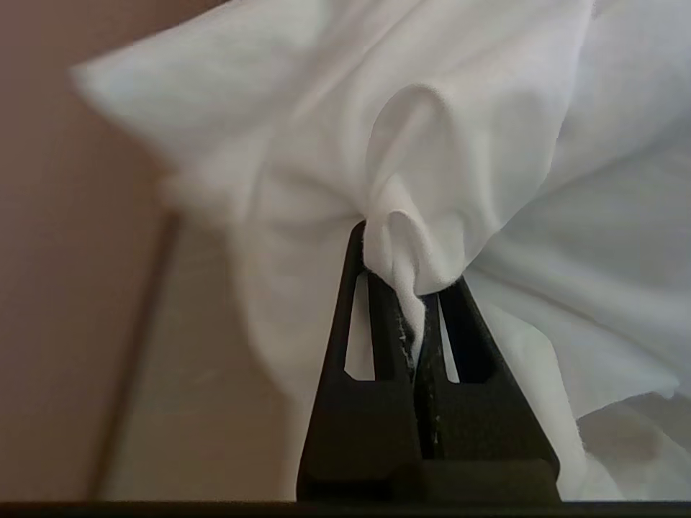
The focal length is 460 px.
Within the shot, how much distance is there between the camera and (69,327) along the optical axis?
1007 mm

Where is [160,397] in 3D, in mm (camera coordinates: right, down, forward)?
(-440, 331, 1128)

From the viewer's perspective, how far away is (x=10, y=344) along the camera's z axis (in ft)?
2.910

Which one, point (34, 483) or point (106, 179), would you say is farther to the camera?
point (106, 179)

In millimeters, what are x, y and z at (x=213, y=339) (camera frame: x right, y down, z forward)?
(-325, 201, 1170)

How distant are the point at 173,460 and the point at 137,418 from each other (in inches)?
6.33

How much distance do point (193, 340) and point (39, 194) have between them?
467mm

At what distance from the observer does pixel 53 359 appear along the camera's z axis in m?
0.961

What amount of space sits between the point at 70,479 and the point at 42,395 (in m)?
0.184

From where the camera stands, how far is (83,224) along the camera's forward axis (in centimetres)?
108.4

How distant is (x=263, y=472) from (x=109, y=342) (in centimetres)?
47.2

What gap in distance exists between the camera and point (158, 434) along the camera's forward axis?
1072mm

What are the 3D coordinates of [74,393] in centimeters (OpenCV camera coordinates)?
(-56.5, 28.3, 99.4)

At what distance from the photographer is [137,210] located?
1243 mm

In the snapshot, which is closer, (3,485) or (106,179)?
(3,485)

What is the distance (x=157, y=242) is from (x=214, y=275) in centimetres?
17.6

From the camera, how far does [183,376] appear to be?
1138mm

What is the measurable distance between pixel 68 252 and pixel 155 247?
268 mm

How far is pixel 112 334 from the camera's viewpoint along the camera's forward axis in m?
1.108

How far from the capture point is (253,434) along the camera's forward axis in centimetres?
99.5
